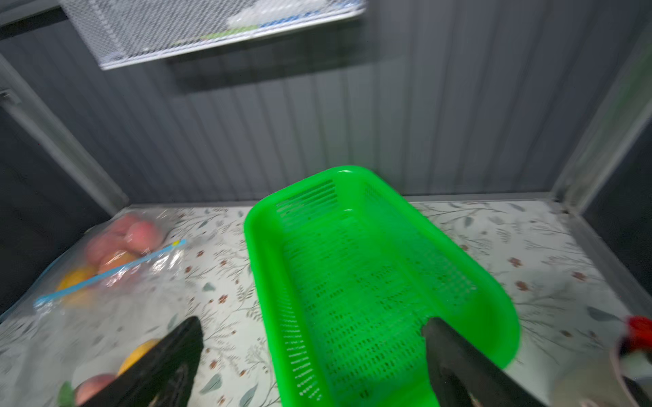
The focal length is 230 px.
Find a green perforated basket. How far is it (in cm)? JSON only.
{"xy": [356, 267], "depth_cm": 41.6}
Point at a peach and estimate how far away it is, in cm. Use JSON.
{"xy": [143, 238], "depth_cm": 51.6}
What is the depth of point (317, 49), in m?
0.389
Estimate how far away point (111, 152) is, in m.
0.627
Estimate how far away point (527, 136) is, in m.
0.421
